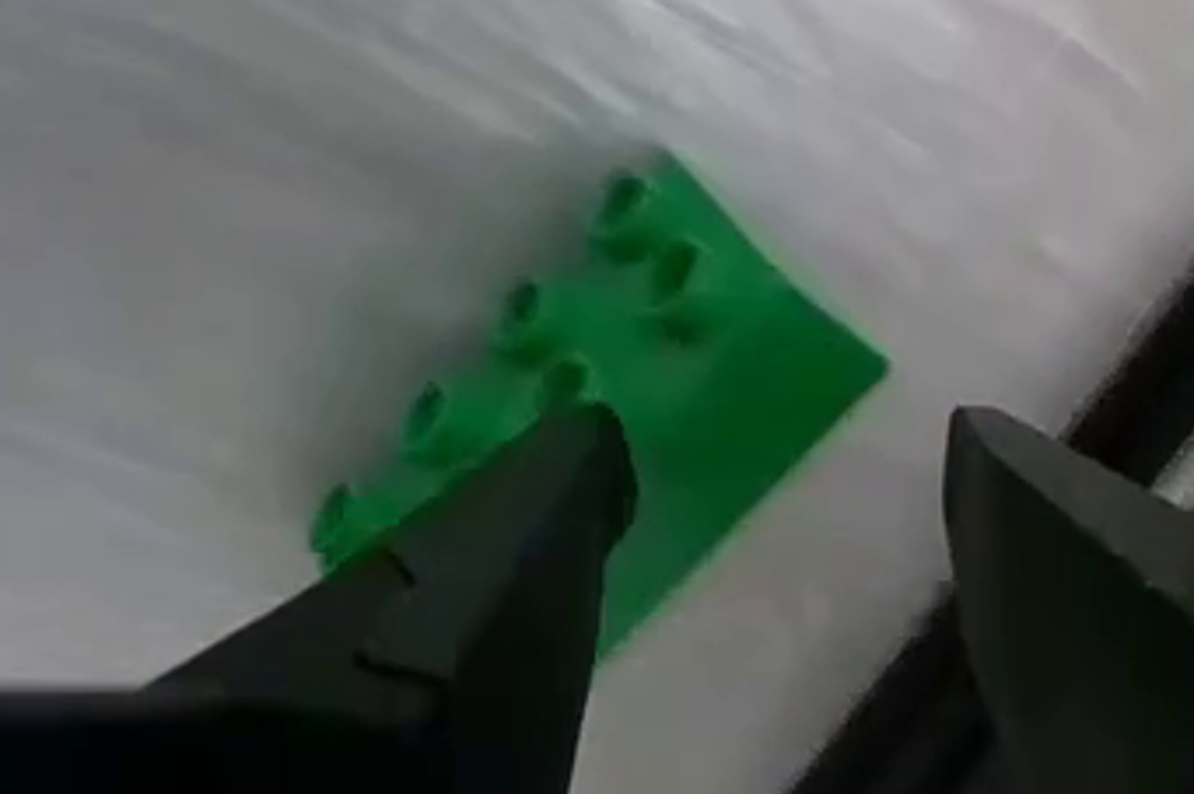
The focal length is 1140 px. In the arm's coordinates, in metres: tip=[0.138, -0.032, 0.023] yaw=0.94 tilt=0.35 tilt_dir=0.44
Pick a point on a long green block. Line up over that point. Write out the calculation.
Long green block: at (719, 400)
Spot straight below the gripper: (776, 432)
Gap right in the picture ≈ -0.006 m
Gap up in the picture ≈ 0.004 m
Picture right, in the arm's axes = (cos(yaw), sin(yaw)) = (cos(0.94), sin(0.94)) = (0.590, 0.808)
Picture up, in the arm's axes = (-sin(yaw), cos(yaw)) = (-0.808, 0.590)
Move = gap right · picture right + gap up · picture up = -0.006 · (0.590, 0.808) + 0.004 · (-0.808, 0.590) = (-0.007, -0.002) m
Target = tip + move = (0.138, -0.032) + (-0.007, -0.002) = (0.131, -0.034) m
Distance to move = √((-0.007)² + (-0.002)²) = 0.007 m
Lined up to begin with (within 0.02 m)? 0.007 < 0.02, so yes
